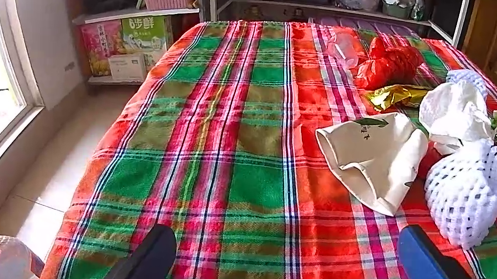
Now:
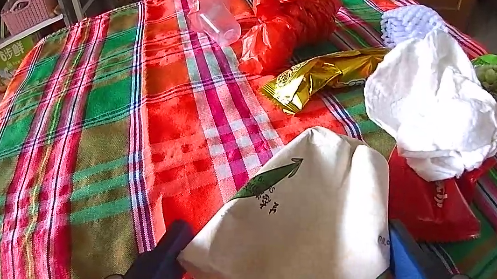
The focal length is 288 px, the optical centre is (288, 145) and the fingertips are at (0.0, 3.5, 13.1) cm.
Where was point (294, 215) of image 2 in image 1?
[376, 143]
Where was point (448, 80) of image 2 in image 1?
[467, 109]
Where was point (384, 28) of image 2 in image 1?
[446, 81]
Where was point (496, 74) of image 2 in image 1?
out of view
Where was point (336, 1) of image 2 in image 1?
[420, 58]
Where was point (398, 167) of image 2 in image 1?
[428, 145]
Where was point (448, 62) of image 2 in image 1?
[471, 100]
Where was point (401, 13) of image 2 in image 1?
[457, 72]
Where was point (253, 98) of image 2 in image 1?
[358, 98]
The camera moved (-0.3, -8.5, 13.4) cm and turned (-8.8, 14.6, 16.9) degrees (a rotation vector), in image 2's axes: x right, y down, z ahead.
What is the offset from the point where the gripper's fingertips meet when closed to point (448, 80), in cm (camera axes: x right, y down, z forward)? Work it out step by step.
In image 1: (467, 109)
Lens distortion: too large to triangulate
Depth by eye ~ 15.0 cm
Right of the camera ~ 9.5 cm
Down from the camera ~ -3.9 cm
Offset = (right, down, depth) - fingertips = (9.5, -3.9, 15.0) - (0.0, 3.5, 13.1) = (9.5, -7.4, 1.9) cm
Between the fingers? no
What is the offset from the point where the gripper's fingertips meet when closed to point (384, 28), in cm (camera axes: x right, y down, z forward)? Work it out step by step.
In image 1: (446, 81)
Lens distortion: too large to triangulate
Depth by eye ~ 25.4 cm
Right of the camera ~ 9.4 cm
Down from the camera ~ -11.4 cm
Offset = (right, down, depth) - fingertips = (9.4, -11.4, 25.4) - (0.0, 3.5, 13.1) = (9.4, -14.9, 12.3) cm
Between the fingers? no
